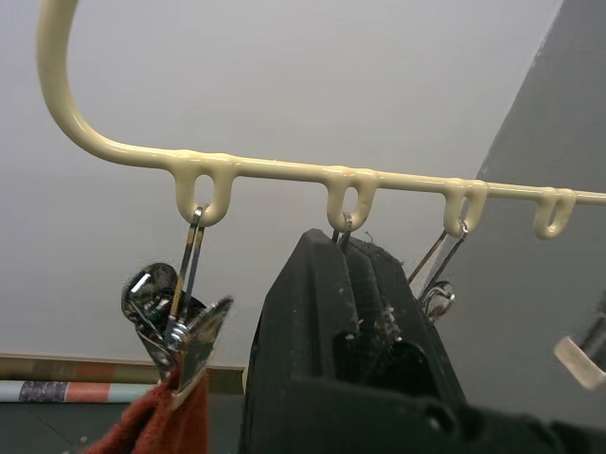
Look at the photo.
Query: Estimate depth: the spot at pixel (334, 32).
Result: 0.563 metres
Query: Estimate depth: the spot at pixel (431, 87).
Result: 0.650 metres
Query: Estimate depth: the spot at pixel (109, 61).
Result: 0.526 metres
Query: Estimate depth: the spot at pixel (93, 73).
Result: 0.533 metres
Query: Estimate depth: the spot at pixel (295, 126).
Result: 0.633 metres
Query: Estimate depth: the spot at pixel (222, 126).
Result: 0.608 metres
